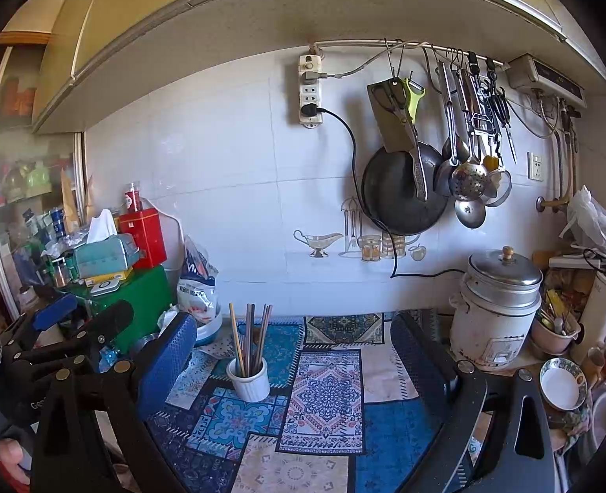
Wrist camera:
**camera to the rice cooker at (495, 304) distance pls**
approximately 15.8 inches

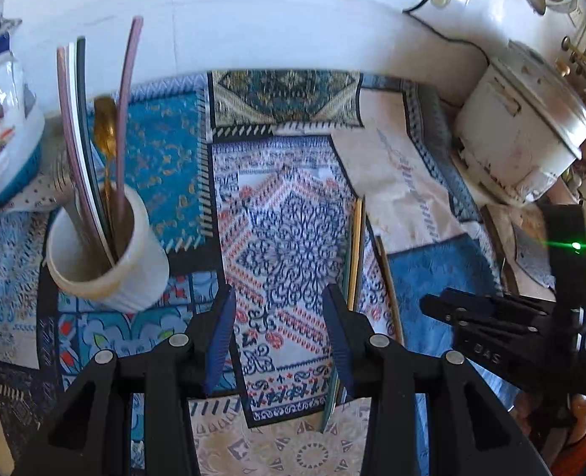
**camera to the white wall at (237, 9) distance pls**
approximately 8.9 inches

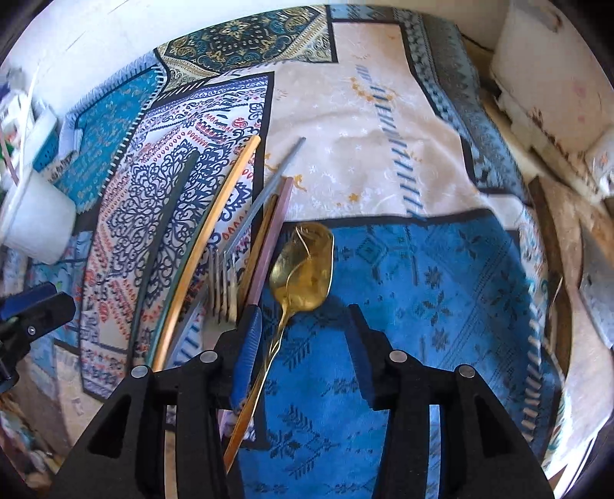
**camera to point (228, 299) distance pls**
approximately 5.1 inches

